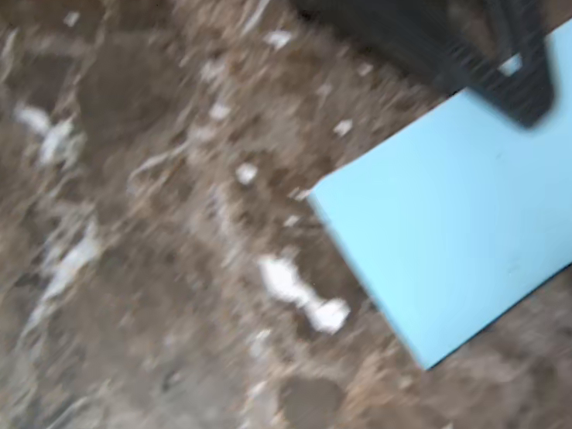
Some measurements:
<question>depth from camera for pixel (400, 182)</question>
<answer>15.0 centimeters.</answer>
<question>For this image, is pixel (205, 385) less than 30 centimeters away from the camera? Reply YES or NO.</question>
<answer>YES</answer>
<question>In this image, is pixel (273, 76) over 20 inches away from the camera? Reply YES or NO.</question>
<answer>NO</answer>
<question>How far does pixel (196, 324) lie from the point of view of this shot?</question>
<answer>Somewhere near 15.1 centimeters.</answer>
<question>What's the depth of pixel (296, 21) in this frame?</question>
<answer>20.0 centimeters, roughly.</answer>
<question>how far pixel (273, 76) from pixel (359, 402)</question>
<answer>~10.8 centimeters</answer>
